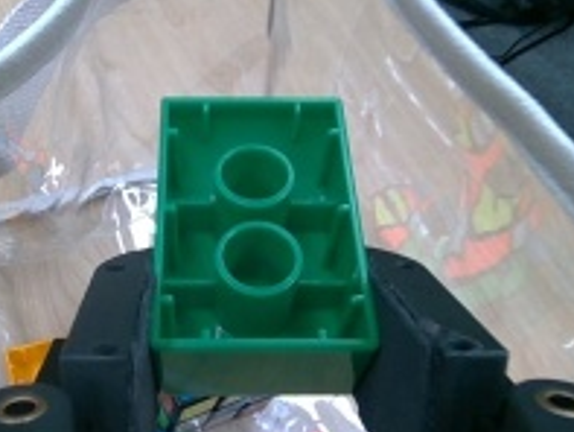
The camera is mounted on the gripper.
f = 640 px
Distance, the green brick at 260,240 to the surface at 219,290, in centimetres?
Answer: 0.9 centimeters
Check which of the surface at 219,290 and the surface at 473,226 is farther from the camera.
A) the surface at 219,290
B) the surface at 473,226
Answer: B
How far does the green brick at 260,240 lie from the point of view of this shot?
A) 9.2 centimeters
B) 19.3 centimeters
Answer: A
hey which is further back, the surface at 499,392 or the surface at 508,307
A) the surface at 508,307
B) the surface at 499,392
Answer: A
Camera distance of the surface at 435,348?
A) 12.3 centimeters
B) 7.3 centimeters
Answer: B
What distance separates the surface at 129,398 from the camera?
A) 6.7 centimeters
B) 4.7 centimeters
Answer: A
